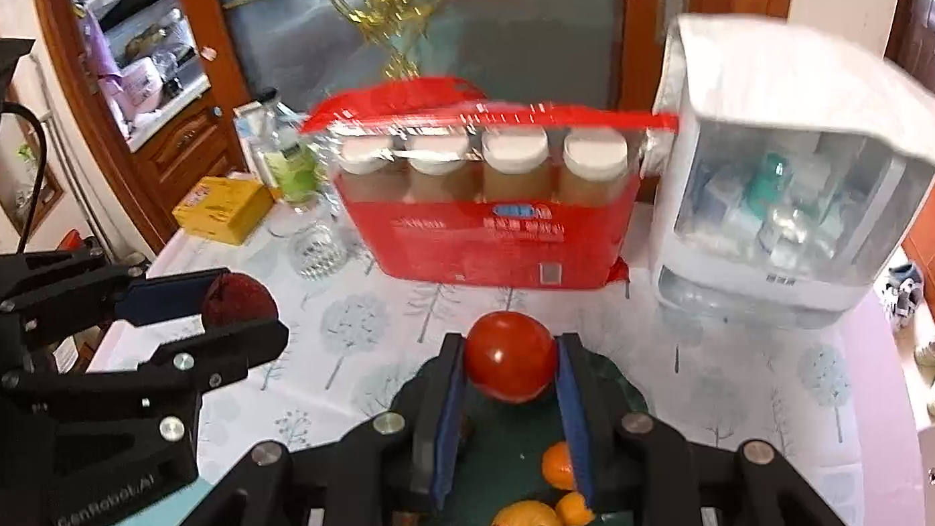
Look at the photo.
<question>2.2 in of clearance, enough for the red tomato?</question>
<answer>yep</answer>
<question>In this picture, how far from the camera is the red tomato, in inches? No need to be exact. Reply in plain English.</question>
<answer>The estimated depth of the red tomato from the camera is 4 in.</answer>
